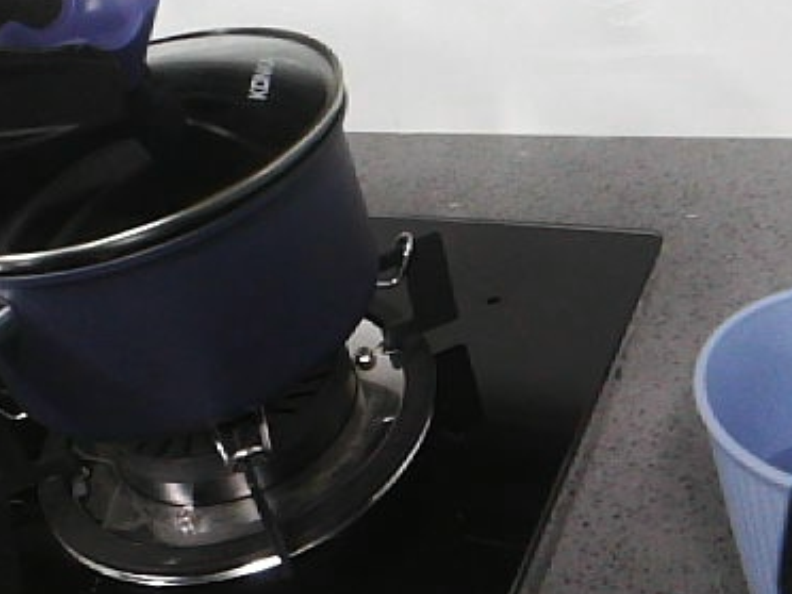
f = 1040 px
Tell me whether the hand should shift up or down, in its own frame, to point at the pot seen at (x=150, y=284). The gripper should go down.
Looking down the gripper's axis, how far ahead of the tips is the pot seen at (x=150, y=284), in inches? It's 8.3 inches.
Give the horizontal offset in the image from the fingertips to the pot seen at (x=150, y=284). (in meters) Around 0.080 meters left.
